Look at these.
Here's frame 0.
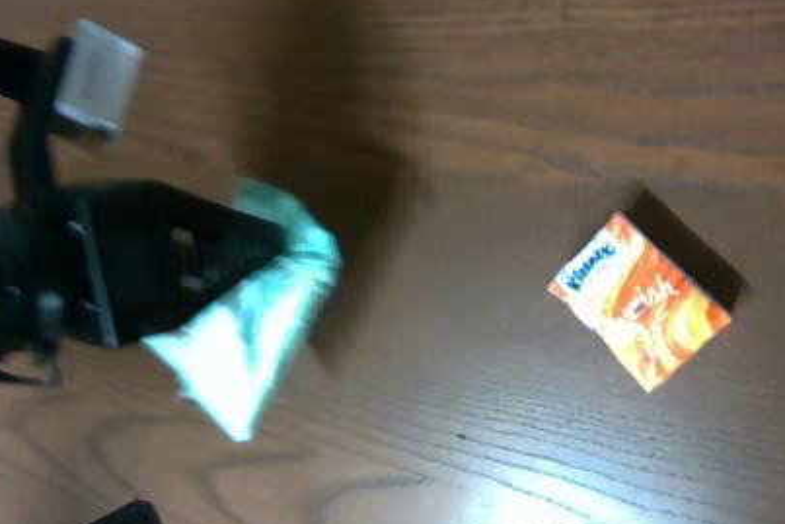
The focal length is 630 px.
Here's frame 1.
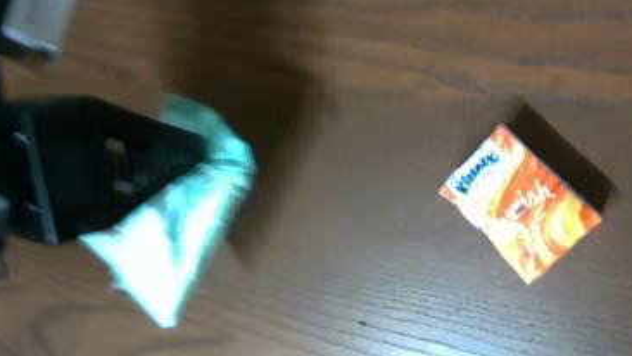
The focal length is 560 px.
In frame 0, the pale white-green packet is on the left.
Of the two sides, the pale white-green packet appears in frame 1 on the left.
